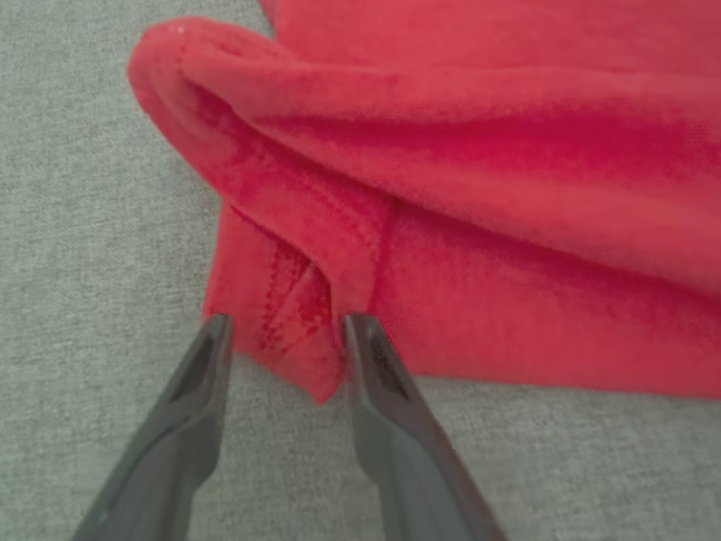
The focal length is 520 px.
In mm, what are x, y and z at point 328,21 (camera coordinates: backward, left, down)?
(-142, 9, -68)

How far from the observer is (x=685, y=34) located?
15.0 centimetres

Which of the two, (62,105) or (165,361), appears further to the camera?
(62,105)

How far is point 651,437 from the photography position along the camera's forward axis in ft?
0.34

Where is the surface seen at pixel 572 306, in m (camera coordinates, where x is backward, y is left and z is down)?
(-0.114, -0.043, 0.007)

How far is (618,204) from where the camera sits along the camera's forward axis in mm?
114

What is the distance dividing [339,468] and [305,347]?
0.082 feet

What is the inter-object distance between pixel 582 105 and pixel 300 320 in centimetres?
7.4

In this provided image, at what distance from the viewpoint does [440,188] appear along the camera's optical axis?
11.0 centimetres

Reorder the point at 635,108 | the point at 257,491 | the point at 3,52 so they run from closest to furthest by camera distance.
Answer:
the point at 257,491
the point at 635,108
the point at 3,52

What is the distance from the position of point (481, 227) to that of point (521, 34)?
0.07 m

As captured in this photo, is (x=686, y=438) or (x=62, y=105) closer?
(x=686, y=438)

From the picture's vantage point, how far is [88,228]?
0.12 meters

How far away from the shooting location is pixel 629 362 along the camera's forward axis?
112mm

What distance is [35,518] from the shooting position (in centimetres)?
9.4

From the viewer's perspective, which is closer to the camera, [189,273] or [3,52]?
[189,273]

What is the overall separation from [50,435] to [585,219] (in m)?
0.12

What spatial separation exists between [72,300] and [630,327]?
0.12 metres

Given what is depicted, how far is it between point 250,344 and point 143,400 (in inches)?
0.99

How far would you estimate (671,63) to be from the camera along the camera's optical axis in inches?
5.75

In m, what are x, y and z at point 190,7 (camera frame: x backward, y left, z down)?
(-0.150, 0.051, -0.080)

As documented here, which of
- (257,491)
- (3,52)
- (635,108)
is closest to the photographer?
(257,491)

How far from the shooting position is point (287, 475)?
3.85 inches
